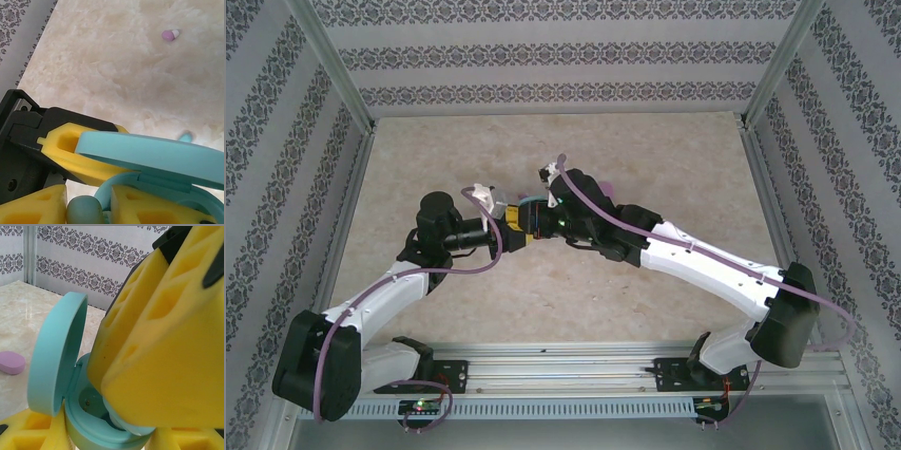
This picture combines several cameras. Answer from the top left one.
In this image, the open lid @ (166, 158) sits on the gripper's right.
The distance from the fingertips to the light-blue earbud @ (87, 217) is 0.4 in.
